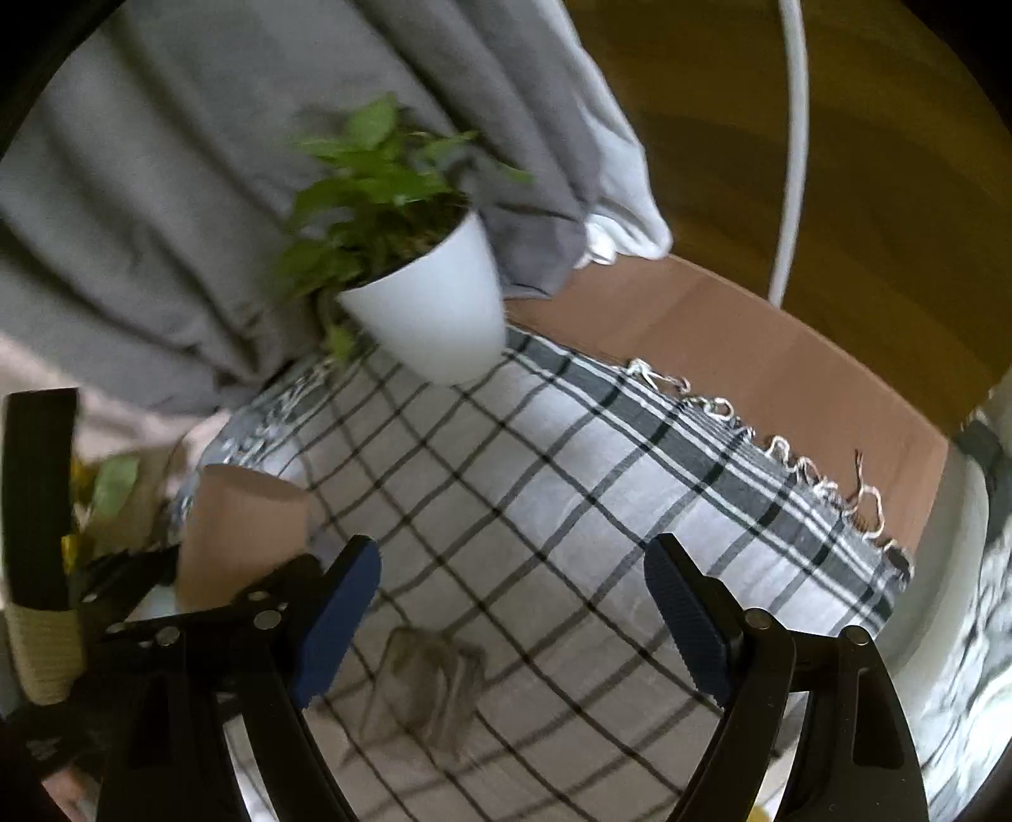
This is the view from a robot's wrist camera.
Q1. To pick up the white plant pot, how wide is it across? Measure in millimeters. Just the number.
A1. 118

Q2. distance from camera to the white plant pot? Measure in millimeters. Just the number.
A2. 301

